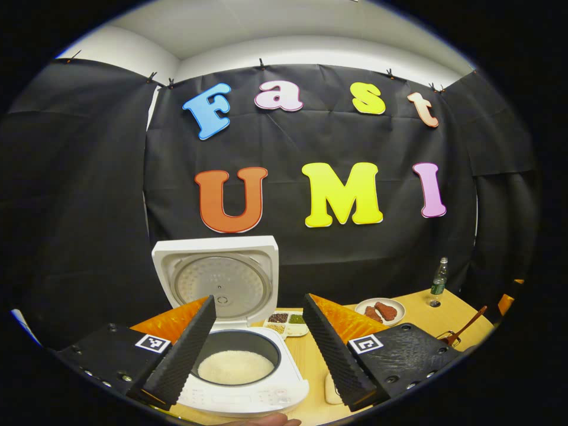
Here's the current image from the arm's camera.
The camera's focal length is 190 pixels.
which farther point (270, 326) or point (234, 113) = point (234, 113)
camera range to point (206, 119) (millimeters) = 723
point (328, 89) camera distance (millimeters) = 711
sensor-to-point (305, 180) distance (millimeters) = 735
